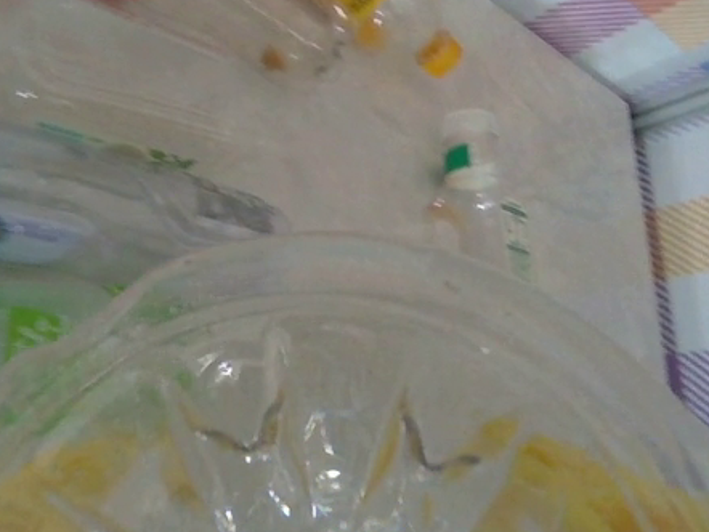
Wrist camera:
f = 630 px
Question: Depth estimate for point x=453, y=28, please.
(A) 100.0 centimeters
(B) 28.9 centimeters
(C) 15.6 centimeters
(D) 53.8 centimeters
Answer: D

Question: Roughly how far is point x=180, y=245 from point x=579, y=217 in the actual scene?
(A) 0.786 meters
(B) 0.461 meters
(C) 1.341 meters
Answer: B

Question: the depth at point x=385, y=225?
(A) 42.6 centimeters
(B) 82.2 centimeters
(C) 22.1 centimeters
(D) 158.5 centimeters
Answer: A

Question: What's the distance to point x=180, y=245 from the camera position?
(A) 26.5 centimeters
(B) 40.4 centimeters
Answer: A

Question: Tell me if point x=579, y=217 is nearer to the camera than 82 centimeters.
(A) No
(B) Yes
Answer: B

